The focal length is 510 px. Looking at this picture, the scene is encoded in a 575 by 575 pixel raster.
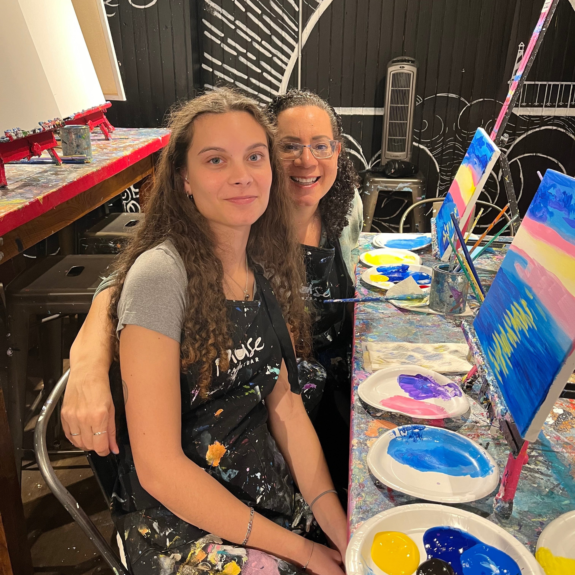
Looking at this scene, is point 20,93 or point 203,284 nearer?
point 203,284

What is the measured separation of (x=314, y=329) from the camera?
5.85ft

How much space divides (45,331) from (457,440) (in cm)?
184

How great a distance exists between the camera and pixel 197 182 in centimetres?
121

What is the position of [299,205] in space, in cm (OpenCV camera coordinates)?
(4, -29, 180)

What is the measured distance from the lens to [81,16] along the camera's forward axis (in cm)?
319

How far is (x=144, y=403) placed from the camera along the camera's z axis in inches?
39.5

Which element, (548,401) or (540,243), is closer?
(548,401)

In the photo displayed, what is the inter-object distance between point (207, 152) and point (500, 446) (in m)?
0.91

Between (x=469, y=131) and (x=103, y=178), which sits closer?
(x=103, y=178)

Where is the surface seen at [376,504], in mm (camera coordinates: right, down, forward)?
(155, 377, 884)

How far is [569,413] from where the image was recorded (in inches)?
44.1

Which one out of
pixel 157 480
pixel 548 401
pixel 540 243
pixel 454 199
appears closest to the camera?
pixel 548 401

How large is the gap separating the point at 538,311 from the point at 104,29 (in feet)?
10.9

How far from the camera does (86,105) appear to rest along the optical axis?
281 centimetres

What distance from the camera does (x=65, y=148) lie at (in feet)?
7.88

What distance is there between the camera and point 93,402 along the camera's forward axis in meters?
0.99

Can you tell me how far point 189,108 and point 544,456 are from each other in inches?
42.9

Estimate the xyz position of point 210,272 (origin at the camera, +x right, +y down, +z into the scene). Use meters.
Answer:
(-0.18, -0.03, 1.16)

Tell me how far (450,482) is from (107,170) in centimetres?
207

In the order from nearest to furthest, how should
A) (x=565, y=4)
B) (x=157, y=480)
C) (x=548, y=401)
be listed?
(x=548, y=401), (x=157, y=480), (x=565, y=4)

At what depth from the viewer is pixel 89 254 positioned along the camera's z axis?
2.60 m

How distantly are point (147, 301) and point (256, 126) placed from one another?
53cm
